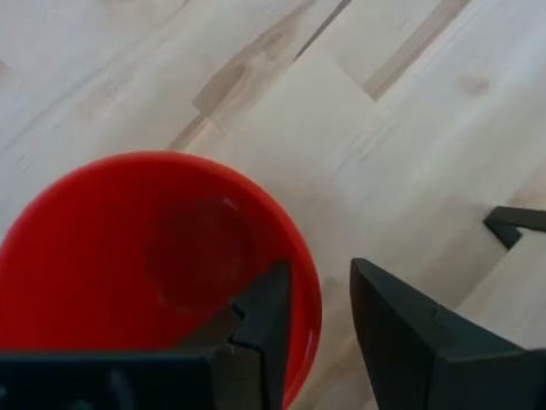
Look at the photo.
How far is it, along the gripper's heading, from the fingertips to the red mug at [147, 237]?
Options: 45 mm | 22 mm
=> 45 mm
Is the red mug at [147, 237] left or right of the gripper, and by how much?
Options: left: 70 mm | right: 70 mm
=> left: 70 mm
